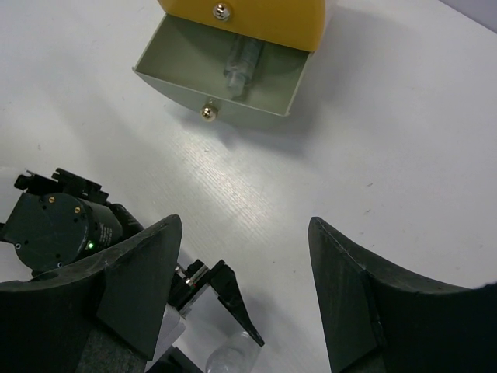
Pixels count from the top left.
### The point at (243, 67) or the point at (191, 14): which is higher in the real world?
point at (191, 14)

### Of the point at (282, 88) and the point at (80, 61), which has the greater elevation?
point at (282, 88)

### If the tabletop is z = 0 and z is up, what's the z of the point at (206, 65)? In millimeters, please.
34

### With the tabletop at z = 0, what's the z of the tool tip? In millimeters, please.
260

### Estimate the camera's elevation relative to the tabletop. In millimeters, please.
407

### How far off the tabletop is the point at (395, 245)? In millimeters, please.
0

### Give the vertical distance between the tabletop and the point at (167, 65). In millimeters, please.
62

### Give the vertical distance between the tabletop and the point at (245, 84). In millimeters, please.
32

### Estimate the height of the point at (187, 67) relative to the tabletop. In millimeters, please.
43

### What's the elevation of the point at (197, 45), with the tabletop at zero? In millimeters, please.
47

